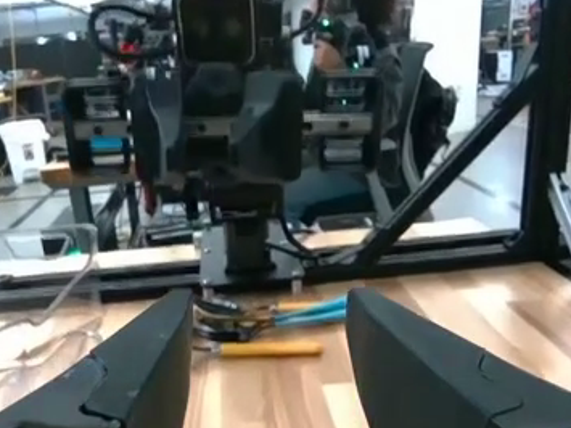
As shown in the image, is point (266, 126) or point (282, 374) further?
point (282, 374)

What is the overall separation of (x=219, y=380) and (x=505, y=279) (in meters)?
0.373

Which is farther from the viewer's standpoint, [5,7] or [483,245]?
[5,7]

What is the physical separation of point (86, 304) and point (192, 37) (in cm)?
41.3

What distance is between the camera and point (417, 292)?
2.051 ft

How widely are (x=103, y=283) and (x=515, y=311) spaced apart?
18.93 inches

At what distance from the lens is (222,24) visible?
298 millimetres

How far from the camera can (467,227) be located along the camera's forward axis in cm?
76.2

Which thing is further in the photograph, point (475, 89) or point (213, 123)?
point (475, 89)

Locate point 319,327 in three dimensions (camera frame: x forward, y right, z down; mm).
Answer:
(555, 34, 120)

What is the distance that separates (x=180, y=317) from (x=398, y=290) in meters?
0.564

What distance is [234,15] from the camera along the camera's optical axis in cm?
29.6

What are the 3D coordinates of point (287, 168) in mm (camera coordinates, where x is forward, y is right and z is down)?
(290, 0, -25)

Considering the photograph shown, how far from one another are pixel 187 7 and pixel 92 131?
0.090m

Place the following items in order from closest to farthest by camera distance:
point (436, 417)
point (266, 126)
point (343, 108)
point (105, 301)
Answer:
point (436, 417)
point (266, 126)
point (343, 108)
point (105, 301)

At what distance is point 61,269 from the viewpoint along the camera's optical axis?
68.8cm

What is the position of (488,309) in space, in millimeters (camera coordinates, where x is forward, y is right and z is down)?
(579, 214, 102)

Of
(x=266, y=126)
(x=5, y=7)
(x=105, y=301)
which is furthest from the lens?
(x=5, y=7)

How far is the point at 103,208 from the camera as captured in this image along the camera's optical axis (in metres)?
1.845

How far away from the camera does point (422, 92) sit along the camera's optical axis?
2.041 metres

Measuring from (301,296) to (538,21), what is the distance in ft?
1.328

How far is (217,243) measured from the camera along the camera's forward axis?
0.724 meters

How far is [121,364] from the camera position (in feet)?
0.226
